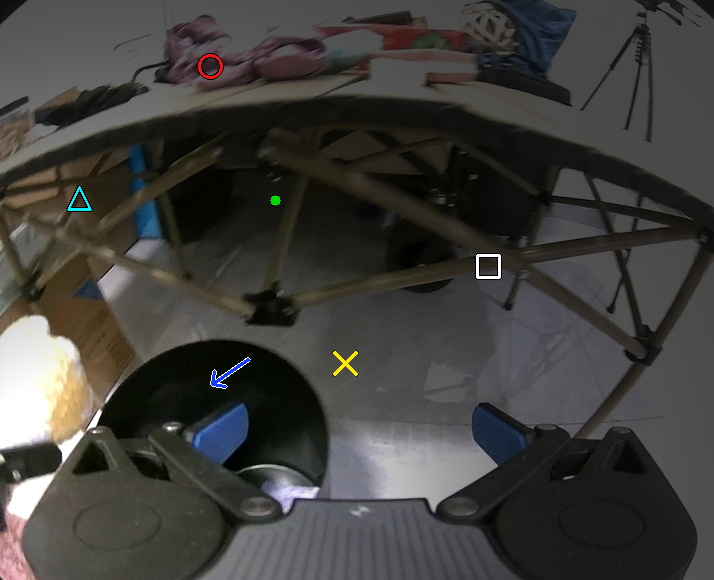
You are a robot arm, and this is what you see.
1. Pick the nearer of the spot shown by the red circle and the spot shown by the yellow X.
Going with the spot shown by the red circle.
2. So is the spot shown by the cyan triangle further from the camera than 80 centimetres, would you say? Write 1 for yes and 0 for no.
0
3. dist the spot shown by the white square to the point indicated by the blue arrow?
roughly 29.7 centimetres
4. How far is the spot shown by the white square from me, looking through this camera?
Its depth is about 24.9 centimetres.
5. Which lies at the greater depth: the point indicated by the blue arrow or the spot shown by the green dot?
The spot shown by the green dot is the farther one.
